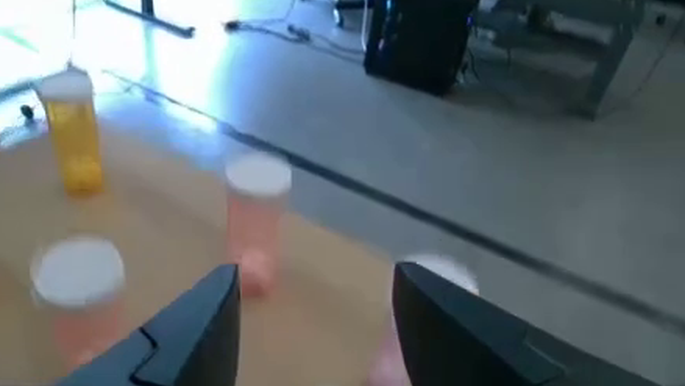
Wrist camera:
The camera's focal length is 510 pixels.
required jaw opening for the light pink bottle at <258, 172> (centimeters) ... 2.2
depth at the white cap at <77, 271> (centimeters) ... 15.3
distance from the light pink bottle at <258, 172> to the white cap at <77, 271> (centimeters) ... 7.7
